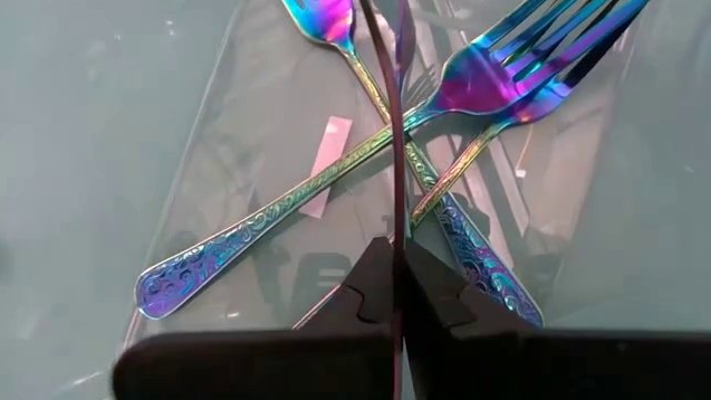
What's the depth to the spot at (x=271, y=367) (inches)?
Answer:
1.4 inches from the camera.
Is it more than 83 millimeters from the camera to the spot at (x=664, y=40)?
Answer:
Yes
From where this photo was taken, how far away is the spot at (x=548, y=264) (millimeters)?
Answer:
120 millimeters or so.
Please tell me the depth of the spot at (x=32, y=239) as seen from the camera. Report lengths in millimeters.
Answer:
About 164 millimeters.
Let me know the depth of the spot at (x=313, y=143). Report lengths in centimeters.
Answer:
Depth: 13.9 centimeters.
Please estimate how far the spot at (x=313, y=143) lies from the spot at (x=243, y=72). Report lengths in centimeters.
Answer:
My estimate is 4.5 centimeters.
